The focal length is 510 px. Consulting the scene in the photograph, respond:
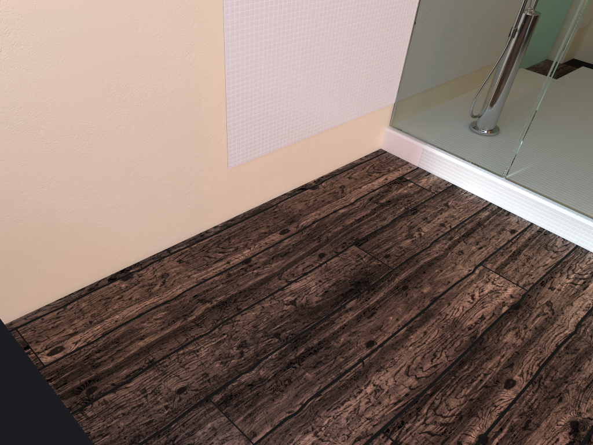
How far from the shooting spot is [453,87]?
2.34 metres

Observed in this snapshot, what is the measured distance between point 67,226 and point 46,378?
47cm

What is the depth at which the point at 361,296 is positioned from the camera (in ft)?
6.26

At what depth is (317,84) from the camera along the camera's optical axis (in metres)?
2.12

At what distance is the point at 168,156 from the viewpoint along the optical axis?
1.78 m

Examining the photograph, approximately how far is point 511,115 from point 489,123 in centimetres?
11

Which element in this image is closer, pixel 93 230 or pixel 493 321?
pixel 93 230

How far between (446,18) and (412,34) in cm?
19

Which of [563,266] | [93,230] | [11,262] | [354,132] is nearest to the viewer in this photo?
[11,262]

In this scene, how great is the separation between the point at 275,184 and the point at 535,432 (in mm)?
1390

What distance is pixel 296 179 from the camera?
2.40 meters

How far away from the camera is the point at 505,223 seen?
7.61 feet

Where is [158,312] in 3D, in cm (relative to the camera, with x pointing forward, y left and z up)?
(179, 48, -24)

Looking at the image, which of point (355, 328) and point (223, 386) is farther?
point (355, 328)

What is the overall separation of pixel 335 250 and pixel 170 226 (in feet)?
2.17

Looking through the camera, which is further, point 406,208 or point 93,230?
point 406,208

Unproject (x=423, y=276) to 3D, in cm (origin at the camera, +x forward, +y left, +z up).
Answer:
(202, -50, -13)

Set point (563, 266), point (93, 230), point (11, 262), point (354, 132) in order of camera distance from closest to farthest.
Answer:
point (11, 262), point (93, 230), point (563, 266), point (354, 132)

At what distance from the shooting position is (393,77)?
8.13 ft

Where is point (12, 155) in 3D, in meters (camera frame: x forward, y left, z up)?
(1.39, 0.77, 0.24)

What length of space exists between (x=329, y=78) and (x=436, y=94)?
59cm

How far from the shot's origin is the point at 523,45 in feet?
6.69

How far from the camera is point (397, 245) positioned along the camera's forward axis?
215 centimetres
